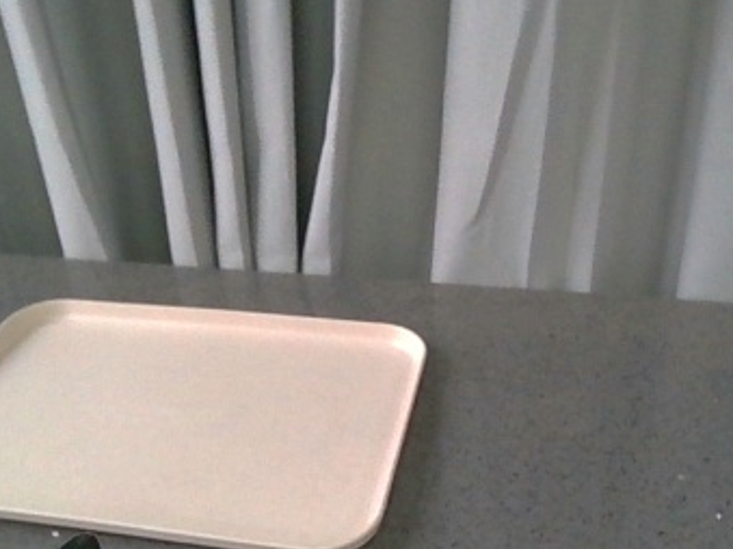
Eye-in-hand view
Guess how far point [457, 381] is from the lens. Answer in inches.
22.4 in
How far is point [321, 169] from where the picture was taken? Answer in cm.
67.4 cm
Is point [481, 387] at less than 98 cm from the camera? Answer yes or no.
yes
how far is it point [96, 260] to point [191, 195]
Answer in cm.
12.0 cm
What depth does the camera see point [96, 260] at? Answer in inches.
29.9 in
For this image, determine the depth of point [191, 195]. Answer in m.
0.705 m
